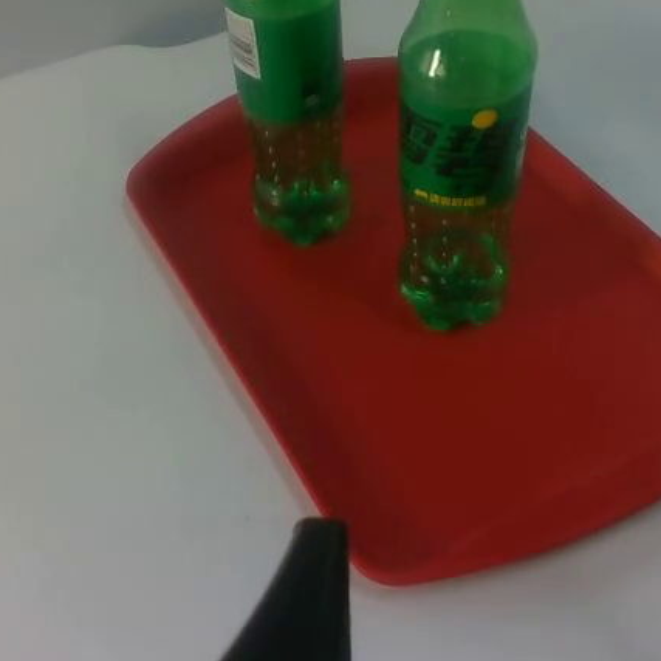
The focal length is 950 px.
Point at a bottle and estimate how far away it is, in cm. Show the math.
Location: (466, 45)
Edge pixels: (401, 131), (525, 131)
Span in pixels = 525 − 401 = 124 px
Actual span ≈ 5.7 cm
Distance = focal length × actual span / span in pixels = 950 × 5.7 / 124 = 43.7 cm
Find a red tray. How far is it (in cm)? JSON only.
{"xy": [466, 451], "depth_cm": 48.0}
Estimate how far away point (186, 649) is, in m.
0.42
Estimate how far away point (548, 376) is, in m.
0.51
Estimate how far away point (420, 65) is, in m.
0.41
